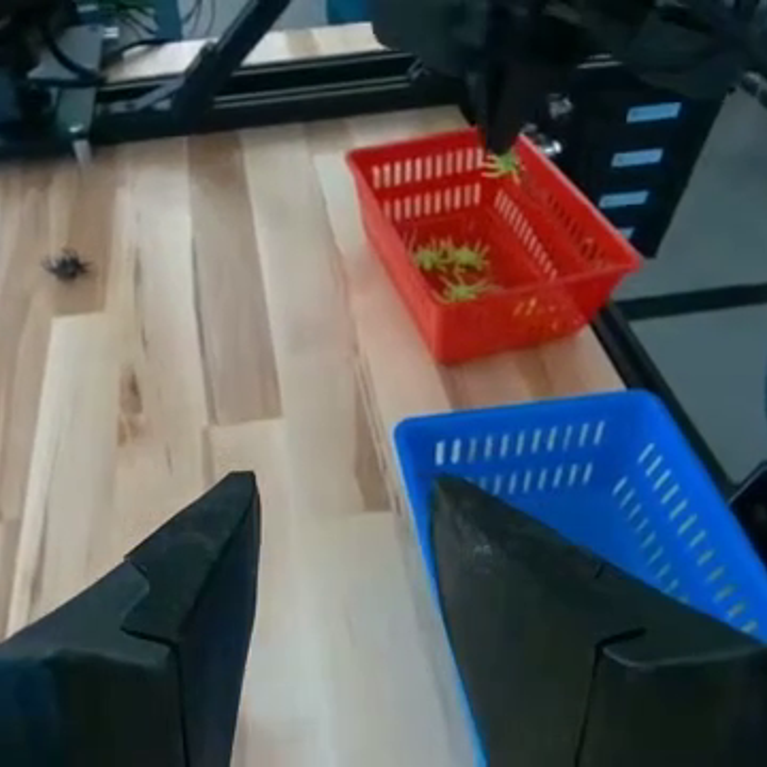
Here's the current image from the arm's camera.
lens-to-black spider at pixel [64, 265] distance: 459 millimetres
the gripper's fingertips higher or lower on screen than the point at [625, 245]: Lower
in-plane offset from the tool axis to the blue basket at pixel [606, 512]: Right by 134 millimetres and down by 105 millimetres
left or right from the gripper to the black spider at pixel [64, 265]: Left
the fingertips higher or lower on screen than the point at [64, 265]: Lower
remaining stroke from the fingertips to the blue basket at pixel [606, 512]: 182 millimetres
